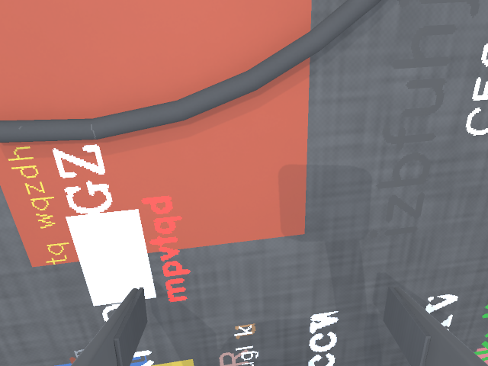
gripper move toward point 459,37 (mm): right 69 / up 101 / forward 15
point 389,341 L/R of the fingertips: right
point 312,179 left or right of hand: right
gripper advance needed to reach point 312,179 (mm): 13
point 389,341 depth (mm): 170
